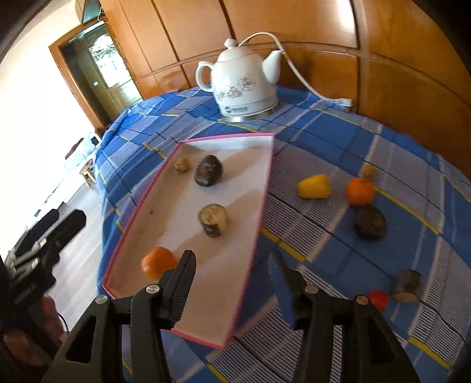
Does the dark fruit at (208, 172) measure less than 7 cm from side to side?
yes
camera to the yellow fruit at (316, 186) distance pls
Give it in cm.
approx. 20.3 cm
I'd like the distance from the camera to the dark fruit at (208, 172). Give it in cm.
approx. 25.6 cm
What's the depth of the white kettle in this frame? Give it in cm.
approx. 30.2 cm
